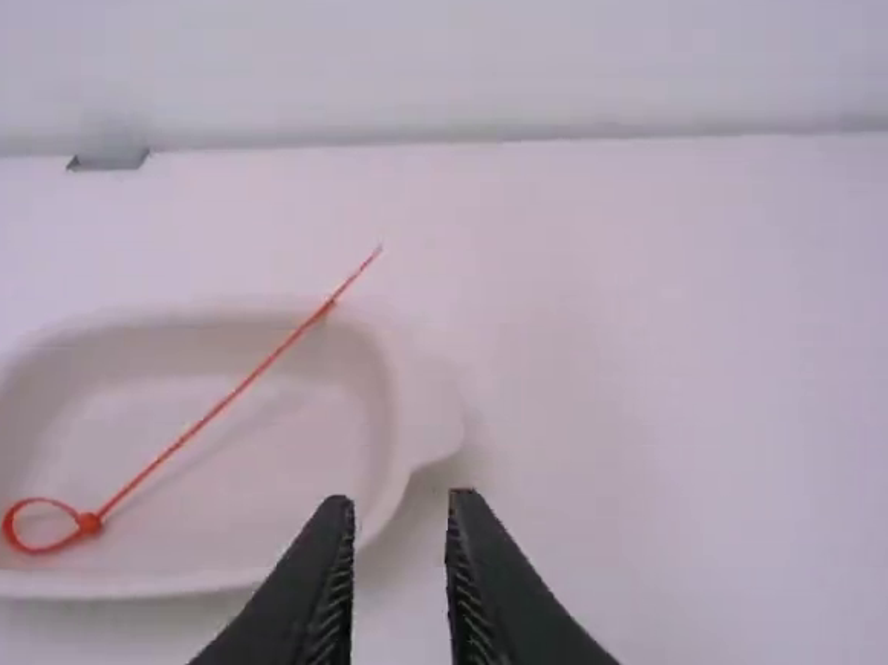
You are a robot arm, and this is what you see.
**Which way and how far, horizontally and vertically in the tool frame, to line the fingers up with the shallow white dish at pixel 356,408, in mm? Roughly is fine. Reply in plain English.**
You'd move 24 millimeters to the left and 105 millimeters down.

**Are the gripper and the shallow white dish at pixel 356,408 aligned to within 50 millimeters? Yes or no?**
no

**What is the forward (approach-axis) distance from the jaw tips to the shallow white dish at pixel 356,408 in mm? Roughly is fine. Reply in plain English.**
Estimated 178 millimeters.

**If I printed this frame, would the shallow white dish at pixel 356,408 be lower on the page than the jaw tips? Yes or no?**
No.

